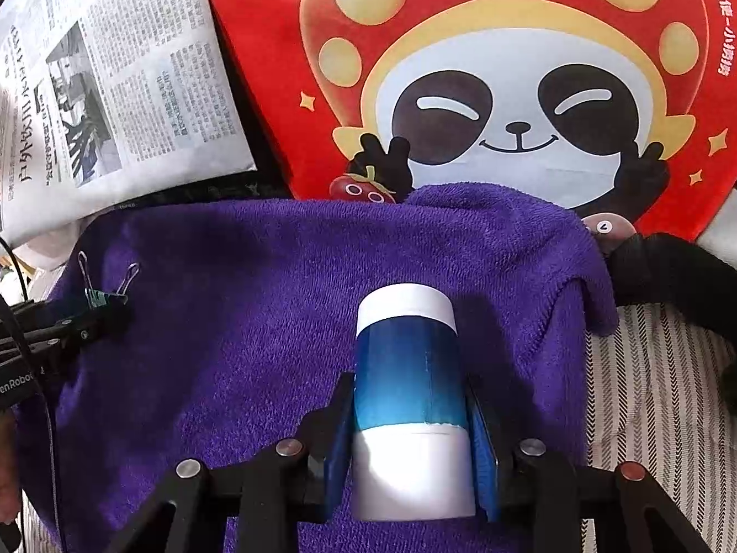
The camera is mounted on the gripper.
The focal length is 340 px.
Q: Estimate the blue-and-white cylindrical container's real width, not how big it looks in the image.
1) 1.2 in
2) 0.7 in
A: 1) 1.2 in
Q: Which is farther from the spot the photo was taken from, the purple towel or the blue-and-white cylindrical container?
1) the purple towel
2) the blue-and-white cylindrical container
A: 1) the purple towel
